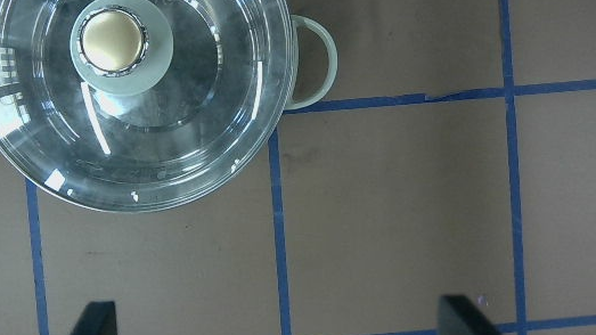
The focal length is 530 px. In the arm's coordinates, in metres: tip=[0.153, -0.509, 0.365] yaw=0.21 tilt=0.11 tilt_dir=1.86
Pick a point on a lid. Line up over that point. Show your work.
Lid: at (131, 57)
Spot straight below the gripper: (251, 178)
Gap right in the picture: about -0.076 m
Gap up in the picture: about 0.097 m
Picture right, in the arm's axes = (cos(yaw), sin(yaw)) = (cos(0.21), sin(0.21)) = (0.978, 0.208)
Picture up, in the arm's axes = (-sin(yaw), cos(yaw)) = (-0.208, 0.978)
Move = gap right * picture right + gap up * picture up = -0.076 * (0.978, 0.208) + 0.097 * (-0.208, 0.978) = (-0.095, 0.079) m
Goal = tip + move = (0.153, -0.509) + (-0.095, 0.079) = (0.058, -0.430) m
Length of the move = sqrt((-0.095)^2 + 0.079^2) = 0.124 m
Lined up to begin with (within 0.02 m)? 0.124 >= 0.02, so no
